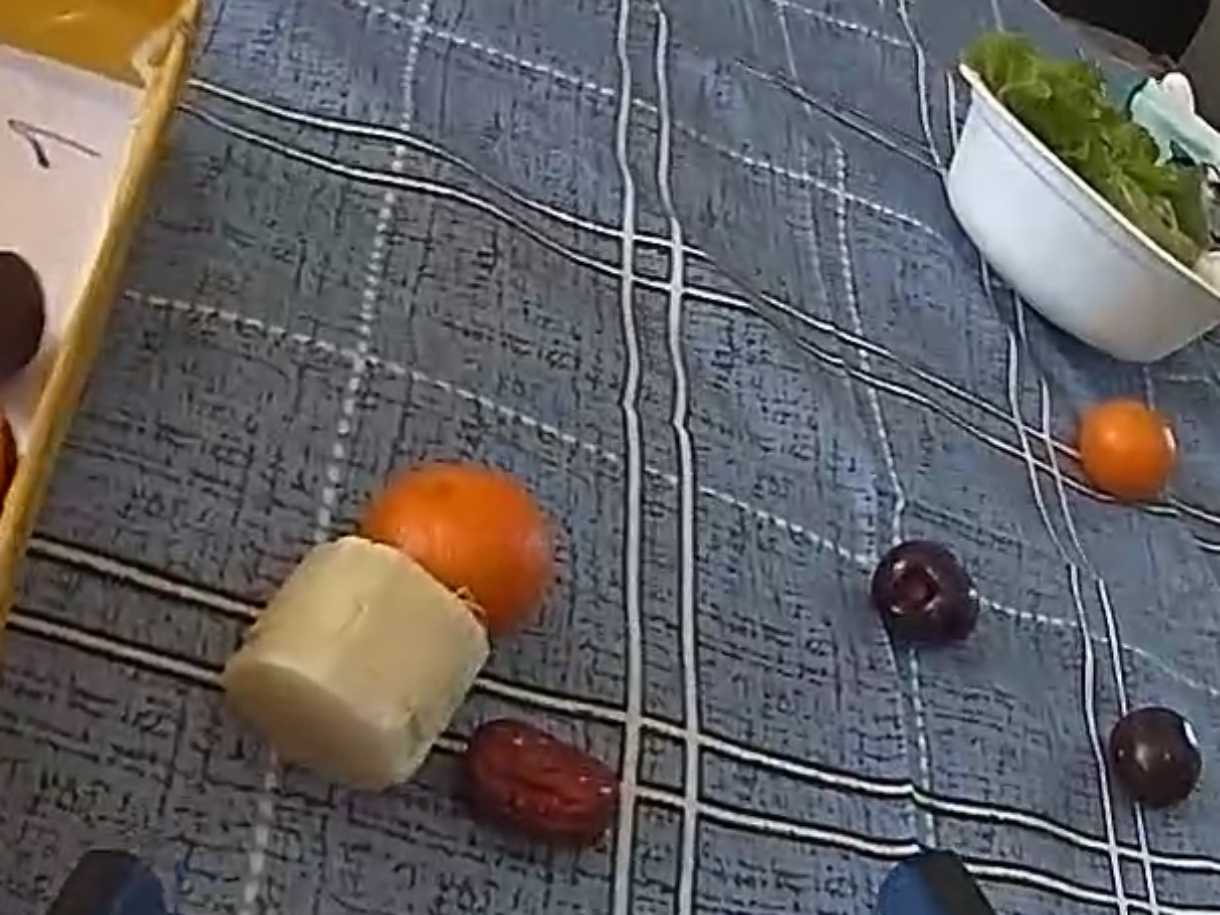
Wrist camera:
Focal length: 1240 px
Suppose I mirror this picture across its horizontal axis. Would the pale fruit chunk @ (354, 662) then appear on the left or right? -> left
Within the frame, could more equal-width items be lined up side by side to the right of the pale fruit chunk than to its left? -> yes
